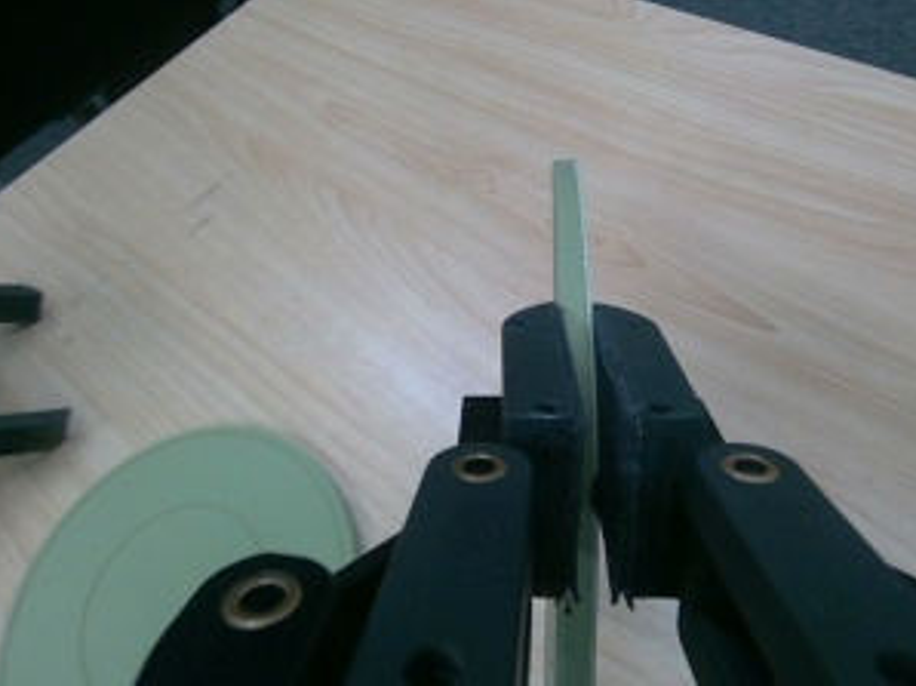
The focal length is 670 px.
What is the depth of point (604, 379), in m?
0.092
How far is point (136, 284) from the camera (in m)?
0.397
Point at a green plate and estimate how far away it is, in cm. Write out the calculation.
Pixel: (225, 493)
Opposite edges: (5, 642), (321, 464)
Apparent size = √((321 − 5)² + (642 − 464)²) = 363 px
Real size ≈ 15.0 cm
Depth = focal length × real size ÷ apparent size = 670 × 15.0 ÷ 363 = 27.7 cm
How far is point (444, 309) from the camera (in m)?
0.348
